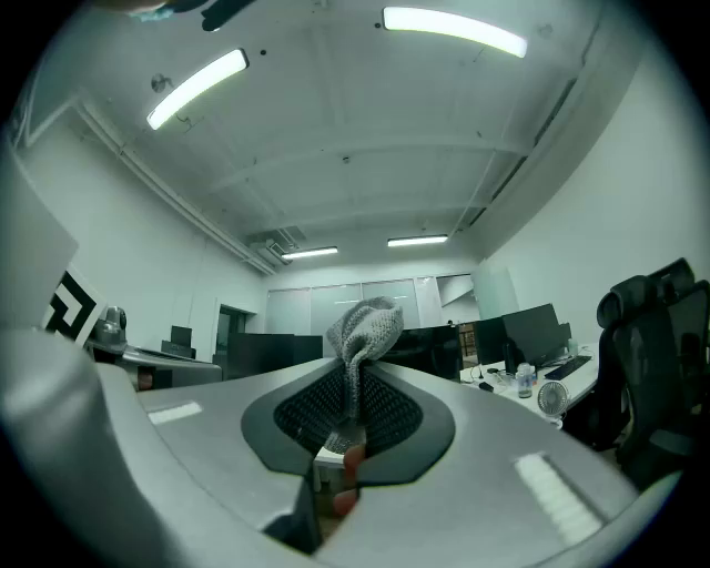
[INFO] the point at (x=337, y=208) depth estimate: 3.15 m
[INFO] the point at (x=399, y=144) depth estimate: 1.77 m
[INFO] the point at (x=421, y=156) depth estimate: 2.15 m
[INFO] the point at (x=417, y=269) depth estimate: 3.65 m
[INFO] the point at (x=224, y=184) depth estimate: 2.02 m
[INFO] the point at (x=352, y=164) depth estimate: 2.30 m
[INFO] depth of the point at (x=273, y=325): 3.65 m
